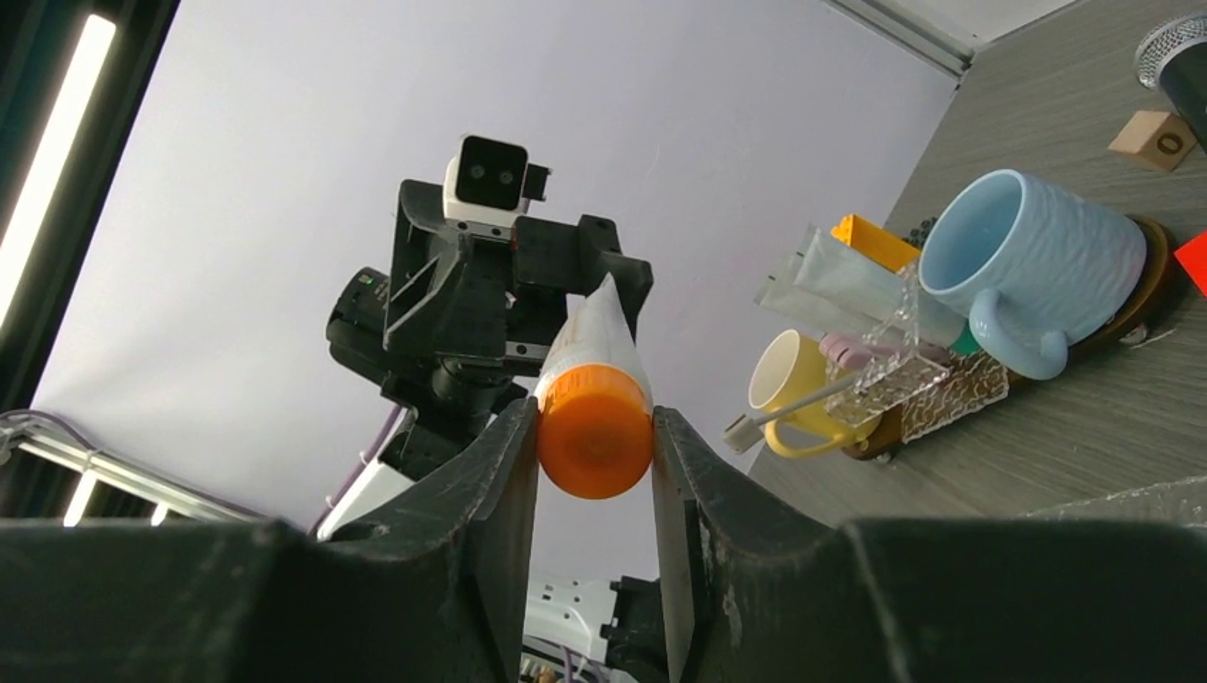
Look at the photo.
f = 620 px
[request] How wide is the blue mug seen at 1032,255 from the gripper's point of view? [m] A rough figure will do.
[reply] A gripper closing on the blue mug seen at 1032,255 needs an opening of about 0.12 m.
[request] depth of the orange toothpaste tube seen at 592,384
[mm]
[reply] The camera sees the orange toothpaste tube seen at 592,384 at a depth of 137 mm.
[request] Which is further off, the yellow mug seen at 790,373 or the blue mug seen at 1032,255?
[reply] Of the yellow mug seen at 790,373 and the blue mug seen at 1032,255, the more distant from the viewpoint is the yellow mug.
